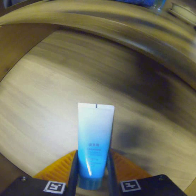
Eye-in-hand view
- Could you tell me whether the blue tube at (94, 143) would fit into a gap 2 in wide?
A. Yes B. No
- A.
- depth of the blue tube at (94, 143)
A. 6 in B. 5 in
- B.
